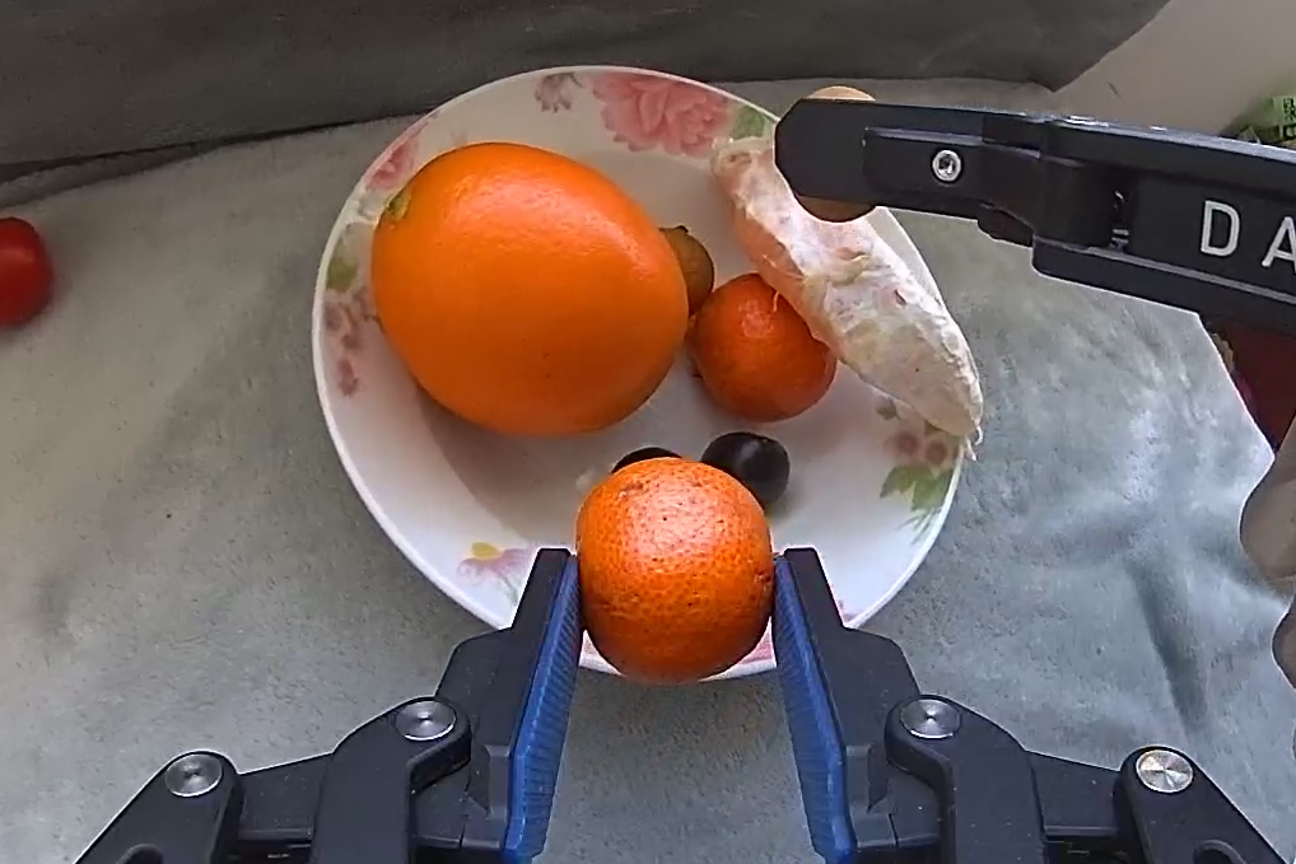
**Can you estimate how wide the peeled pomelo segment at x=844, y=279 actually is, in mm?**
roughly 28 mm

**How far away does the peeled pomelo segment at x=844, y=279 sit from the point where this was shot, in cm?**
roughly 18.6 cm

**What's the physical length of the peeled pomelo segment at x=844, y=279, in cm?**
roughly 10.3 cm

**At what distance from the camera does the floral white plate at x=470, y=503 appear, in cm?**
roughly 17.4 cm

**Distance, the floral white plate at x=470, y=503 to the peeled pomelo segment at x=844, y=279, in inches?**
roughly 4.0 in

